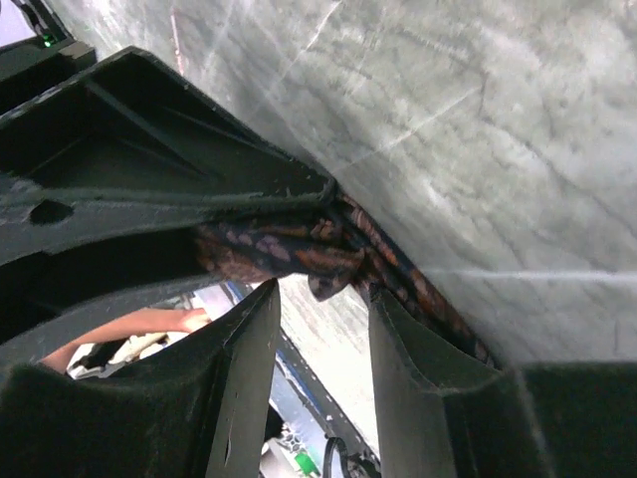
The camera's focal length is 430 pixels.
How far away does point column 244, row 58 sit from the point where this was shot? Measure in centimeters.
The depth of point column 244, row 58 is 15.5 centimetres.
Which of point column 598, row 395 or point column 416, row 264 is the shorter distance from the camera?
The nearer to the camera, of point column 598, row 395 and point column 416, row 264, is point column 598, row 395.
Give me the depth of point column 568, row 292. Measure in centimeters.
The photo places point column 568, row 292 at a depth of 8.9 centimetres.
What's the distance to point column 50, row 261 from the camera position? Measure in centimeters.
In this image, the depth of point column 50, row 261 is roughly 14.6 centimetres.
